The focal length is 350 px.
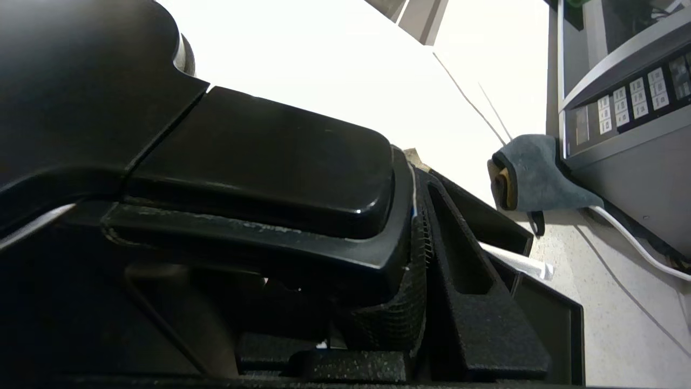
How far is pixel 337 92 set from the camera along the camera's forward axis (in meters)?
0.40

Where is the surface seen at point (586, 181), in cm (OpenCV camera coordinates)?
(35.9, -2.4, 51.9)

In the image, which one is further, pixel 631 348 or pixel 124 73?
pixel 631 348

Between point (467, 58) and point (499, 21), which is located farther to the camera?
point (499, 21)

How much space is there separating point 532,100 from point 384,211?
63.5 cm

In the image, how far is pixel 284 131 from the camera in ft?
0.25

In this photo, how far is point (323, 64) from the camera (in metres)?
0.41

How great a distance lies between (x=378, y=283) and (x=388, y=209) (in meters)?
0.01

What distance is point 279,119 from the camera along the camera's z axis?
0.08 metres

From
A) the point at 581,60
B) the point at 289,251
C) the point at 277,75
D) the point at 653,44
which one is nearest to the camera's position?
the point at 289,251

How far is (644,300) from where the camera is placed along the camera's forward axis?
540mm

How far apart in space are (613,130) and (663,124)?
4.9 cm

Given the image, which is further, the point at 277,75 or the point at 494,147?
the point at 494,147

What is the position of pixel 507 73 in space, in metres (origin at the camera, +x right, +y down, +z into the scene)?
(0.272, -0.211, 0.589)

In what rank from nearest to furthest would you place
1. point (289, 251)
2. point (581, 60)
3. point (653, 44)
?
point (289, 251), point (653, 44), point (581, 60)

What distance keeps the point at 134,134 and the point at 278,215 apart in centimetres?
3.1

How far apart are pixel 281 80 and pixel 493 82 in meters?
0.36

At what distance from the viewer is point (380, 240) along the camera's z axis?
66 mm

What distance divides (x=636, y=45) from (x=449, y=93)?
9.35 inches

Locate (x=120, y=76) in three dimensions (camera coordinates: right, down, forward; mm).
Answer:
(-48, -25, 72)

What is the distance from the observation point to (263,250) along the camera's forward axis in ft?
0.20

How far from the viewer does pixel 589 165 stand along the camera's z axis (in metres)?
0.49

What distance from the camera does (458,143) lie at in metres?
0.47
